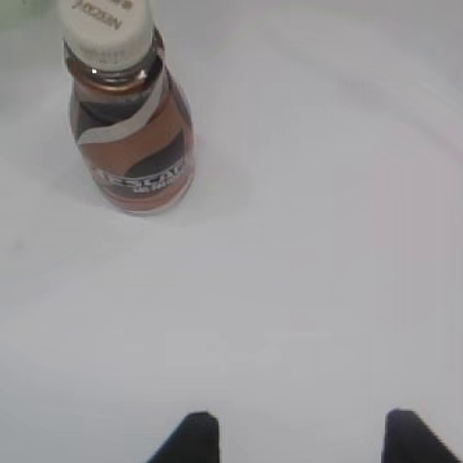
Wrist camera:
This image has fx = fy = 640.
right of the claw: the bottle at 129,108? nope
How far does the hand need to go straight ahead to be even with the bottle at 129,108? 0.178 m
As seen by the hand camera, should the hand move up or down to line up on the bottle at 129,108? up
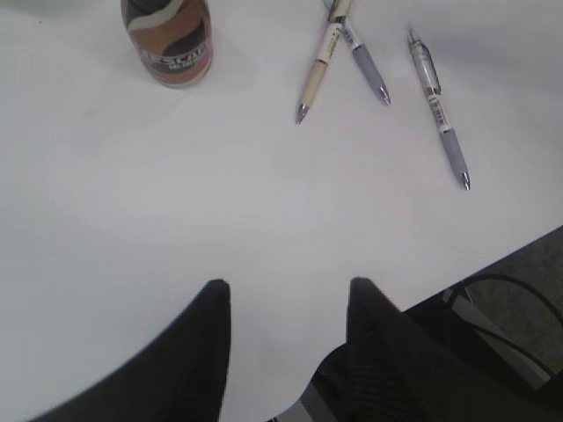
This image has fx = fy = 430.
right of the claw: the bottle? nope
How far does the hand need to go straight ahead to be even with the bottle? 0.190 m
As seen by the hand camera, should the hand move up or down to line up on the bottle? up
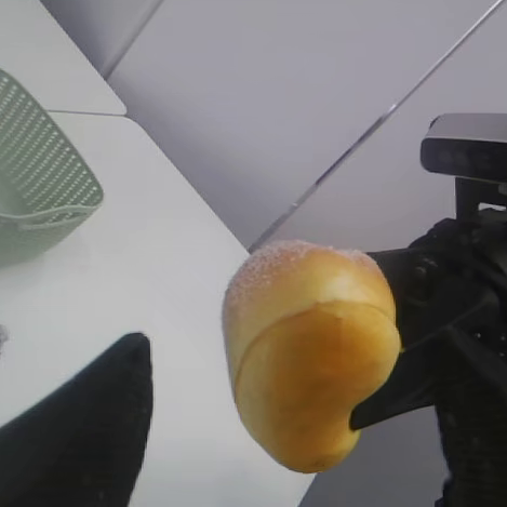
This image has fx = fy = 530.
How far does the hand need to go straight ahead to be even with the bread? 0.022 m
